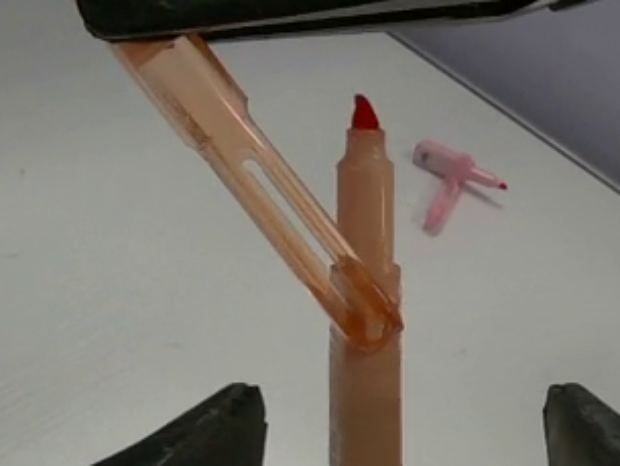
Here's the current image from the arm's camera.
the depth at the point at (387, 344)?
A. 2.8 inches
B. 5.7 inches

B

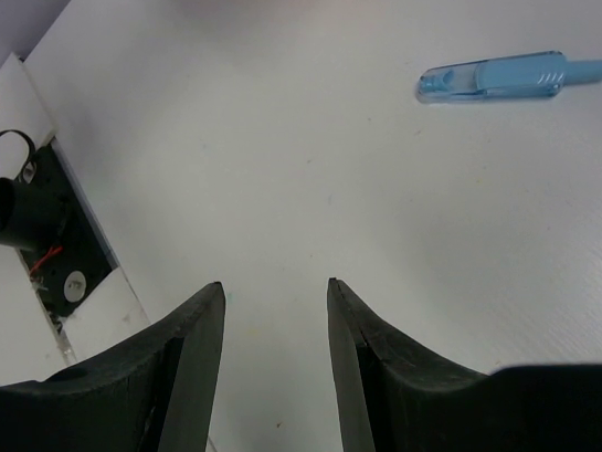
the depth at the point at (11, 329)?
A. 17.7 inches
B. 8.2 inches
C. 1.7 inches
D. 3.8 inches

A

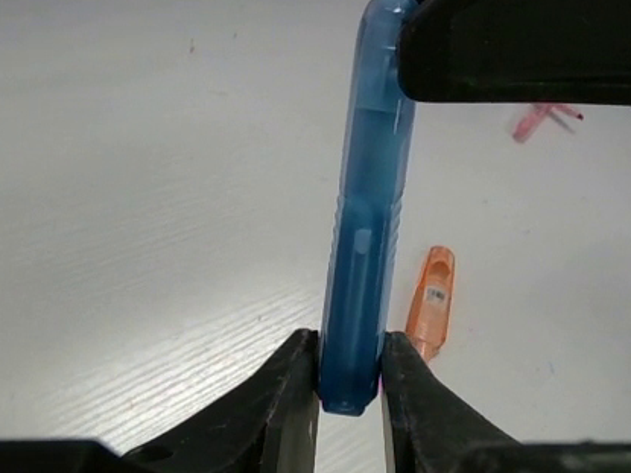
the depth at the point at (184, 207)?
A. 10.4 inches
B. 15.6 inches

B

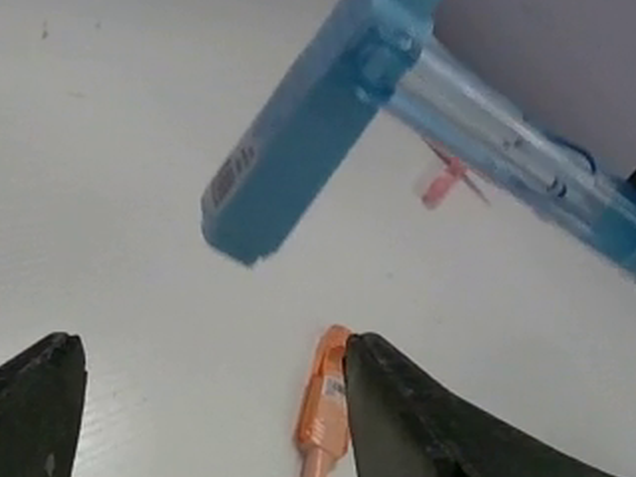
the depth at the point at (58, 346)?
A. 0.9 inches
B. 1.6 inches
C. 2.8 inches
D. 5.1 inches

D

